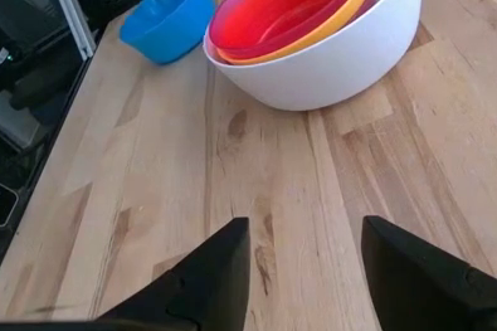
> Based on the wrist camera, what up or down move of the end effector aligns it with the yellow bowl at (351, 10) in centimeters? A rough figure will do. Return JSON. Use signs: + is up.
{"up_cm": 6}
> Along the tool's pointing axis, how far past the tip is the yellow bowl at (351, 10) in centimeters? A rough figure will do. Return JSON.
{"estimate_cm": 16}
> Is the pink-red bowl at (284, 4) on the gripper's line, within 3.1 cm? Return JSON.
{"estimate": false}
> To center the gripper on the yellow bowl at (351, 10), go left or right? Return JSON.
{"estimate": "right"}
